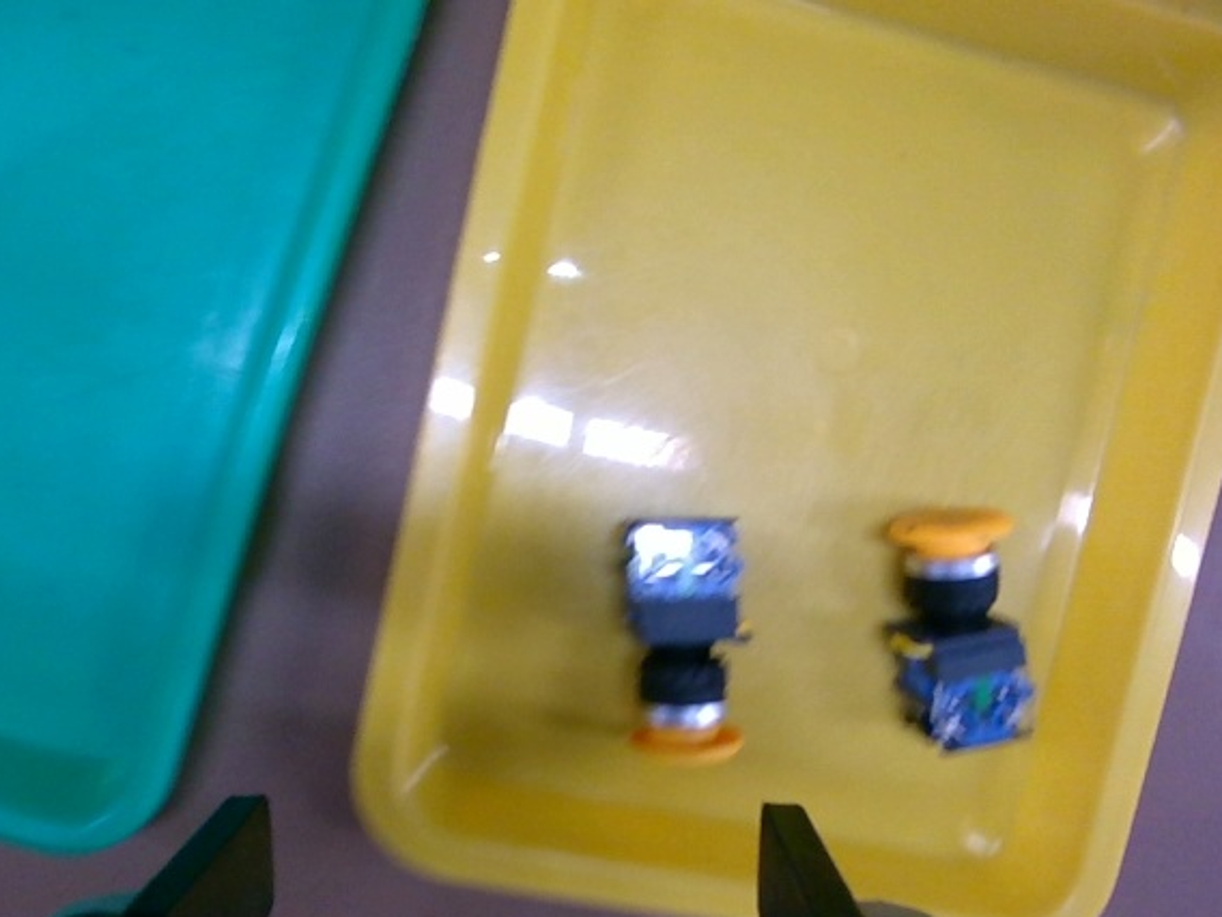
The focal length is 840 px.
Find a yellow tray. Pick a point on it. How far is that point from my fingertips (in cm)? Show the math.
Where the fingertips would meet: at (523, 823), depth ≈ 16.4 cm
Yellow tray: at (1154, 347), depth ≈ 29.7 cm
Forward = object depth − fingertip depth = 29.7 − 16.4 = 13.3 cm
Right of the fingertips ≈ 21.8 cm
Down from the fingertips ≈ -12.2 cm
Total distance = √(forward² + right² + down²) = √(13.3² + 21.8² + (-12.2)²) = 28.3 cm
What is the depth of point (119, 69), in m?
0.262
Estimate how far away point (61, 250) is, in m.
0.263
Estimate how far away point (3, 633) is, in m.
0.268
